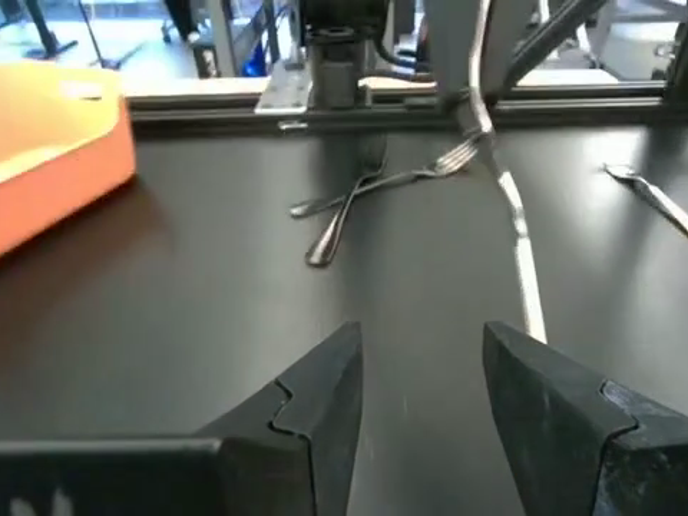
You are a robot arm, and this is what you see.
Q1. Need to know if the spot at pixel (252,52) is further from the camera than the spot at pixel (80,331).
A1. Yes.

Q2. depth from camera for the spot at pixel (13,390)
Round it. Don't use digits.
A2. Twenty-three centimetres.

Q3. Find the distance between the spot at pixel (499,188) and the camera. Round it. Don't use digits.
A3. Thirty-six centimetres.

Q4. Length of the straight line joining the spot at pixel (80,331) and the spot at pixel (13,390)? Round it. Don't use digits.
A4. Four centimetres.

